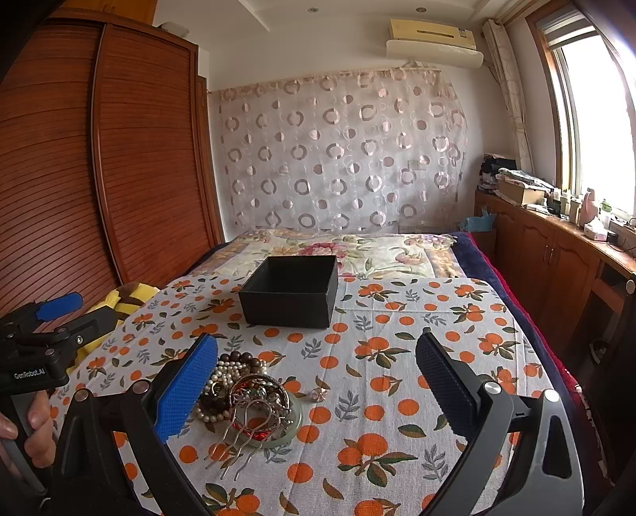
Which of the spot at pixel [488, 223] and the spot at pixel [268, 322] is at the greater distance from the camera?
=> The spot at pixel [488, 223].
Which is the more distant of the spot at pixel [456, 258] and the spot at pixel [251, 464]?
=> The spot at pixel [456, 258].
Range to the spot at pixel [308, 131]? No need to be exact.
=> Approx. 191 cm.
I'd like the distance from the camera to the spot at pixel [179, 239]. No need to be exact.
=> Approx. 114 cm.
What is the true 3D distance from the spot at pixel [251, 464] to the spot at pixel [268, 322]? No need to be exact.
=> Approx. 21 cm.
